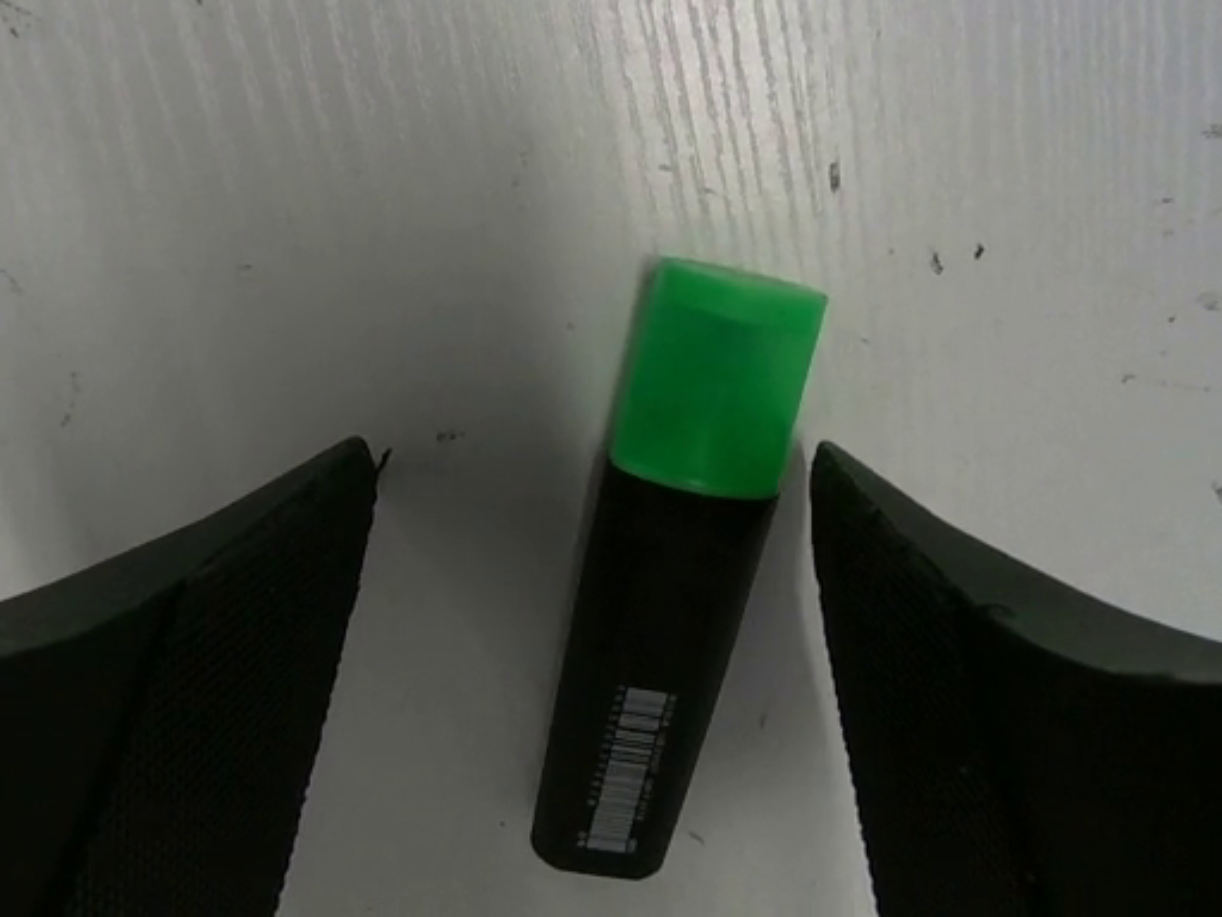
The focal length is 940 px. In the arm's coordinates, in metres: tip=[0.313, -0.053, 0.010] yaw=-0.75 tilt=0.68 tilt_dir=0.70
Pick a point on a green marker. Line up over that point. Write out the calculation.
Green marker: pixel (671, 655)
Where the gripper would land: (585, 455)
Gap right in the image ≈ 0.012 m
Gap up in the image ≈ -0.028 m
Image right, in the arm's axes = (cos(yaw), sin(yaw)) = (cos(-0.75), sin(-0.75)) = (0.732, -0.682)
Image up, in the arm's axes = (-sin(yaw), cos(yaw)) = (0.682, 0.732)
Move = gap right × image right + gap up × image up = 0.012 × (0.732, -0.682) + (-0.028) × (0.682, 0.732) = (-0.010, -0.029) m
Goal = tip + move = (0.313, -0.053) + (-0.010, -0.029) = (0.303, -0.082) m
Distance to move = √((-0.010)² + (-0.029)²) = 0.031 m
Lined up before moving (within 0.02 m)? 0.031 ≥ 0.02, so no
